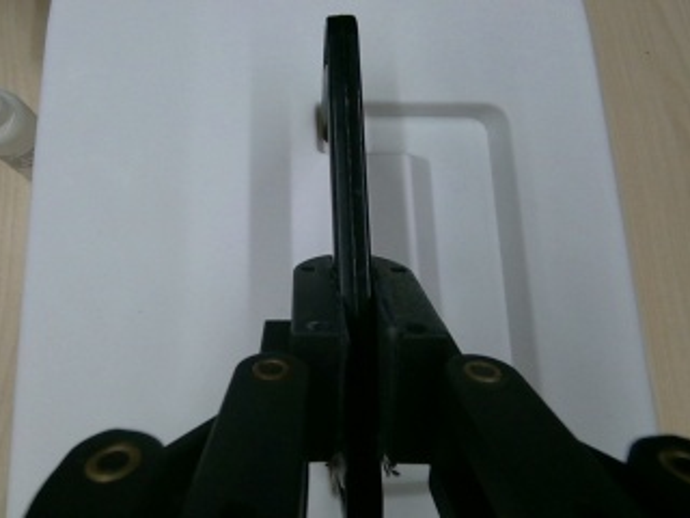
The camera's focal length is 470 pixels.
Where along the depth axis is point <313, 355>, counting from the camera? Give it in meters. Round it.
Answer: It's roughly 0.07 m from the lens.
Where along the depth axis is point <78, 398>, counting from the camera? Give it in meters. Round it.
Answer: It's roughly 0.10 m from the lens.
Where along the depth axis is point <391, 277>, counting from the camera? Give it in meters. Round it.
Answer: It's roughly 0.09 m from the lens.
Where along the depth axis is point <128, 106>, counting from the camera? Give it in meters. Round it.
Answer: It's roughly 0.13 m from the lens.
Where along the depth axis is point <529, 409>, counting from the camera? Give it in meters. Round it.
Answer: It's roughly 0.06 m from the lens.
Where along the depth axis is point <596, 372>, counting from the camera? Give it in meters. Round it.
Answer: It's roughly 0.13 m from the lens.
